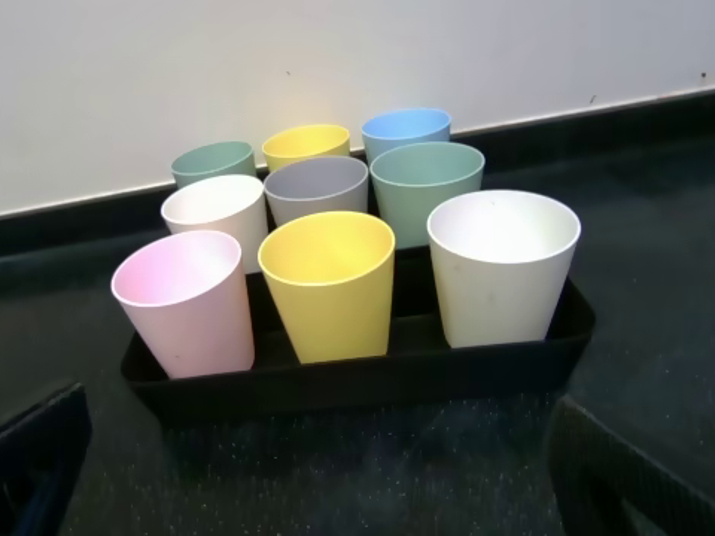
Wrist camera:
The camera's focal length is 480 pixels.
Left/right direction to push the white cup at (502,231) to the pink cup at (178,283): left.
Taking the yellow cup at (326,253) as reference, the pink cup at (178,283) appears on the left side in the photo.
